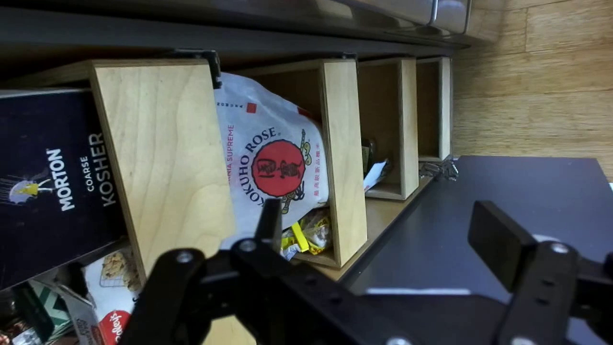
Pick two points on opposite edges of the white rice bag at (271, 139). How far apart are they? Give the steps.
Real span ≈ 20.1 cm
Endpoints: (263, 87), (286, 227)
Span in the image = √((286 - 263)² + (227 - 87)²) = 142 px
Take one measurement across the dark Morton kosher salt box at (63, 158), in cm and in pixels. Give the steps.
Real span ≈ 13.1 cm
Endpoints: (63, 90), (63, 263)
Span in the image = 263 - 90 = 173 px
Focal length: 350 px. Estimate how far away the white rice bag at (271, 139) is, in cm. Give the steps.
Distance = focal length × real span / span in the image = 350 × 20.1 / 142 = 49.5 cm
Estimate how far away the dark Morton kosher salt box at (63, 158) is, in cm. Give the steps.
Distance = focal length × real span / span in the image = 350 × 13.1 / 173 = 26.5 cm
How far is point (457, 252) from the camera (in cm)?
60.3
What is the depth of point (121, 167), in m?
0.26
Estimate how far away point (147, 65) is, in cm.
27.6
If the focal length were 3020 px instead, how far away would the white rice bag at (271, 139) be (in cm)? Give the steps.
Distance = focal length × real span / span in the image = 3020 × 20.1 / 142 = 427.5 cm
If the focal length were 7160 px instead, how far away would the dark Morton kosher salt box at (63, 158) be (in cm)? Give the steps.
Distance = focal length × real span / span in the image = 7160 × 13.1 / 173 = 542.2 cm
